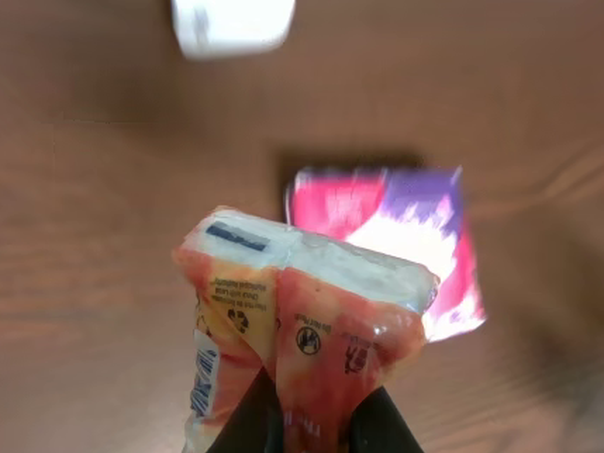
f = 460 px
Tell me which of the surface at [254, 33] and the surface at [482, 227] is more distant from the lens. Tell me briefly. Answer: I think the surface at [482, 227].
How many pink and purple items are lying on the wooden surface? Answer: Just one
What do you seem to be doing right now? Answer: I seem to be picking up or moving an orange packet with my gripper.
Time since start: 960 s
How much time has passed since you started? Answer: 960 seconds
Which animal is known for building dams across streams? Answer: Beavers are known for building dams across streams.
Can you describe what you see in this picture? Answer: A dark gripper holds a shiny orange and white packet above a brown wooden surface, with a blurry pink, purple and white item behind it and a white object at the top edge.
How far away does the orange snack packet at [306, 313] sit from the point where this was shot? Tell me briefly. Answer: Its depth is about 7.9 centimeters.
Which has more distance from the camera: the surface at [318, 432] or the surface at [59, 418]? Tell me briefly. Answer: Farther: the surface at [59, 418]
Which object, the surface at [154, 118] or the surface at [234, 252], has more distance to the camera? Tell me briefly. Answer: The more distant is the surface at [154, 118].
